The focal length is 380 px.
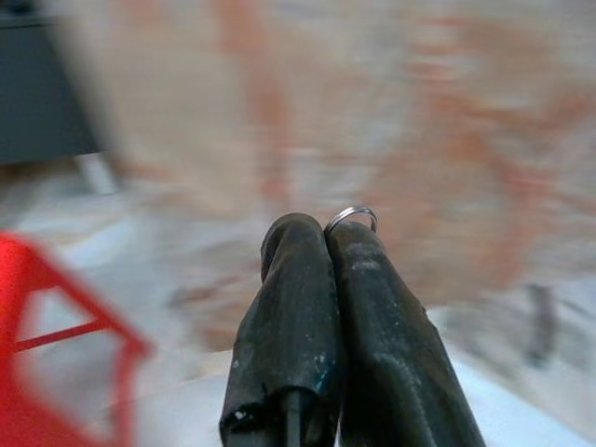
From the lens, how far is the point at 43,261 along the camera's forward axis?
1.694 ft

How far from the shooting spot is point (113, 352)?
84.1 centimetres

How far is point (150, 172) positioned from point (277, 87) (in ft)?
0.490

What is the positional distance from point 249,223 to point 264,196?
1.59 inches

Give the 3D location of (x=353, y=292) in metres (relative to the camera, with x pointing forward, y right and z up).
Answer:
(0.063, 0.010, -0.013)

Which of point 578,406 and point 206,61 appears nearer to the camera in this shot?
point 206,61

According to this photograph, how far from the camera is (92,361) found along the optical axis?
2.721ft

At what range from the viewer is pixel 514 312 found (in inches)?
34.80

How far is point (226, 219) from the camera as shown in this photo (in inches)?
16.58

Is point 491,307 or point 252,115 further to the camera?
point 491,307

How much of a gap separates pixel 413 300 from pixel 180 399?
843 mm

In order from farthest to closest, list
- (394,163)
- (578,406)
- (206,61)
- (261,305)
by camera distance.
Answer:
(578,406) > (394,163) > (206,61) > (261,305)

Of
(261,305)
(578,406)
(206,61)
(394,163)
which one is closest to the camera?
(261,305)

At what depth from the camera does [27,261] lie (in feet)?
1.591

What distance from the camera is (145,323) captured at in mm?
882

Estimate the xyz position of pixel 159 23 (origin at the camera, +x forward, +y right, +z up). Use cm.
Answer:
(28.4, -10.2, 14.8)

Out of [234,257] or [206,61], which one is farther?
[234,257]

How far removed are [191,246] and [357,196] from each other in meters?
0.203

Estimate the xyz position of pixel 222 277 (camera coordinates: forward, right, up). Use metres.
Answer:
(0.484, -0.092, -0.078)

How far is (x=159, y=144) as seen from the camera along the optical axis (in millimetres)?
349

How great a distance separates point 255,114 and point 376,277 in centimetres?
30.5

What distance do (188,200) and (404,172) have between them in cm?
24.3

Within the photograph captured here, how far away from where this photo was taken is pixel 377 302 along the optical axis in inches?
2.38
